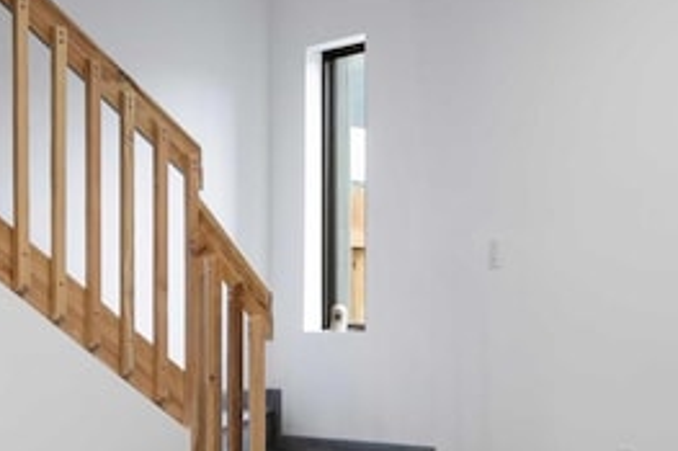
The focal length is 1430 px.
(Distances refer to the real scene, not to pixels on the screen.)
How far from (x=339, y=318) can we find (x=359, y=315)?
10 centimetres

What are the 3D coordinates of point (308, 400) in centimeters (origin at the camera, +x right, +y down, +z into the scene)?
(-14, 79, 646)

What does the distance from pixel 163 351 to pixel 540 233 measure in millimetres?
1462

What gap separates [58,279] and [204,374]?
597 millimetres

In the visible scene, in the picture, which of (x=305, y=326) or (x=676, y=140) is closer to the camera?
(x=676, y=140)

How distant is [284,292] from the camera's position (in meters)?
6.73

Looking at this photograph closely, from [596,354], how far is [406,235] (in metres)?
1.14

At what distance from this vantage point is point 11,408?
4.57 m

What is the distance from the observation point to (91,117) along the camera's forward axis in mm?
4728

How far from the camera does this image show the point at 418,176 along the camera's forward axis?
231 inches

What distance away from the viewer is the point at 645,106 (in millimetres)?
4943

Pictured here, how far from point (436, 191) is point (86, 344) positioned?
5.41 feet

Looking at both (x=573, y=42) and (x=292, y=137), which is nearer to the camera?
(x=573, y=42)

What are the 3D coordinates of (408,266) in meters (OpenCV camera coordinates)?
(0.29, 0.17, 5.90)

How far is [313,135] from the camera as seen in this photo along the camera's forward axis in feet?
21.9

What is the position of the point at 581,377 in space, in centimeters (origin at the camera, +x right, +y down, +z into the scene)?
(88, 55, 513)

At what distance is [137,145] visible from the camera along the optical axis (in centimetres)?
675

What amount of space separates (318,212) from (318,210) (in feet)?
0.04

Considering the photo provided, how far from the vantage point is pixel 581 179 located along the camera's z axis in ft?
17.0

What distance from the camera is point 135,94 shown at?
4.89 metres
